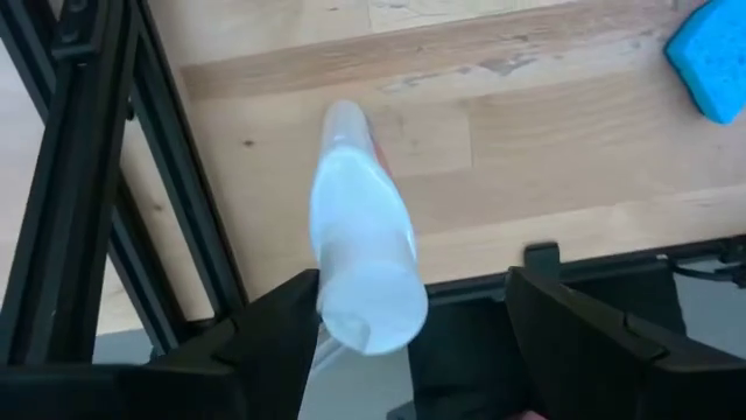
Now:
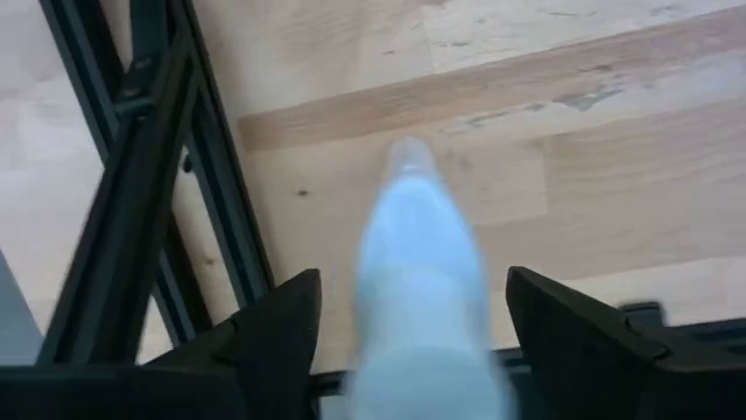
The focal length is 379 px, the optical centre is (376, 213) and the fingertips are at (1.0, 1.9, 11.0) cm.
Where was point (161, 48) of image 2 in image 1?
out of view
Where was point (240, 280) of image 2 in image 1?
[190, 227]
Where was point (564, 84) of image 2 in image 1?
[488, 51]
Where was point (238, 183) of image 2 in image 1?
[184, 132]
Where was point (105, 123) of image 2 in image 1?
[37, 67]
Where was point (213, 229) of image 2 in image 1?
[161, 177]
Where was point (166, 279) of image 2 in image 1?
[118, 233]
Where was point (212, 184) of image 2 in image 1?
[158, 134]
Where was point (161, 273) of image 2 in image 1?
[113, 228]
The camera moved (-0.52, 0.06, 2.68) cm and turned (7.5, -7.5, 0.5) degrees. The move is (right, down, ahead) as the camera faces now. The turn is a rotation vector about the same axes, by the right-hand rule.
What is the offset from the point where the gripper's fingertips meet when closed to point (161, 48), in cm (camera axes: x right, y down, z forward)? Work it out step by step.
Same point in image 1: out of view, so can't triangulate
Depth ≈ 19.6 cm
Right of the camera ≈ -11.3 cm
Down from the camera ≈ -8.7 cm
From the fingertips = (right, down, depth) - fingertips = (-11.3, -8.7, 19.6) - (1.0, 1.9, 11.0) = (-12.3, -10.6, 8.6) cm
Is that point where the fingertips would close? no
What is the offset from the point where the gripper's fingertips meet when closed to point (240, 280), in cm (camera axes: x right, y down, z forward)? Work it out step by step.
Same point in image 1: (190, 227)
Lens distortion: small
Corrected for the turn = (190, 227) rotated by (-7.5, 7.5, -0.5) degrees = (247, 277)
Parallax in x = 247 - 240 = 7 px, too small to triangulate
Depth ≈ 25.9 cm
Right of the camera = (x - centre x) * depth / focal length = (240 - 376) * 25.9 / 379 = -9.3 cm
Down from the camera = (y - centre y) * depth / focal length = (280 - 213) * 25.9 / 379 = 4.6 cm
From the fingertips = (right, down, depth) - fingertips = (-9.3, 4.6, 25.9) - (1.0, 1.9, 11.0) = (-10.3, 2.7, 14.9) cm
Is that point where the fingertips would close? no
